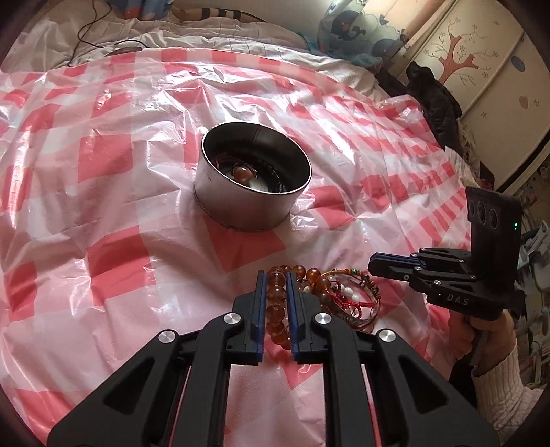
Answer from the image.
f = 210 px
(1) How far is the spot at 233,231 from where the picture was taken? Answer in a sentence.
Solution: It's about 17.3 centimetres away.
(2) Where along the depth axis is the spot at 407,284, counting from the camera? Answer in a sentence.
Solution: I'd estimate 19.9 centimetres.
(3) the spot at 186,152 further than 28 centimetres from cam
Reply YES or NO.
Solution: NO
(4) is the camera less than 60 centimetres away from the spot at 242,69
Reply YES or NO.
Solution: YES
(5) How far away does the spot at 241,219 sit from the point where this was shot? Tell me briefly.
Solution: About 16.8 centimetres from the camera.
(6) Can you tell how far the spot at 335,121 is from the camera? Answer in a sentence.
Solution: I'd say 39.2 centimetres.
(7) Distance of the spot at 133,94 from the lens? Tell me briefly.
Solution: Somewhere near 19.7 centimetres.
